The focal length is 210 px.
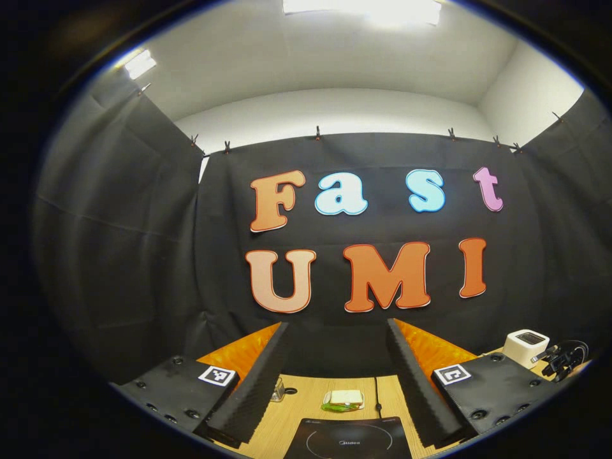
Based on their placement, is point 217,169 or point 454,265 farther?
point 217,169

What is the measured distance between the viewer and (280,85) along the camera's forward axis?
1804mm

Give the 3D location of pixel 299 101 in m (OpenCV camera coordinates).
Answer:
(-0.134, -1.603, 1.812)

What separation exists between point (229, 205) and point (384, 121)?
1.62 m

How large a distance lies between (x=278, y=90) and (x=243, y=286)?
243.1cm

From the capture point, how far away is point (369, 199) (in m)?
0.77

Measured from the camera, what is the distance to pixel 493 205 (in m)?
0.63

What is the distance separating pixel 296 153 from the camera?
2.951 ft

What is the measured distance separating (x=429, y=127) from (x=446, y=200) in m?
1.37

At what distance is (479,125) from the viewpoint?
133.8 centimetres

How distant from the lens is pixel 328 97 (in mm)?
1758

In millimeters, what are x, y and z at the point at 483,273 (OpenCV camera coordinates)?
(737, 213, 587)

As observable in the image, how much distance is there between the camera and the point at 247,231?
2.788 feet

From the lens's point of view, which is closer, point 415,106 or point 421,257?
point 421,257

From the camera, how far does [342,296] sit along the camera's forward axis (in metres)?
0.71

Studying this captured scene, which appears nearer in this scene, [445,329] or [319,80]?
[445,329]

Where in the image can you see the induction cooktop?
(347, 438)

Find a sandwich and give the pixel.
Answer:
(343,400)

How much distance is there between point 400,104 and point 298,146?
1615 millimetres
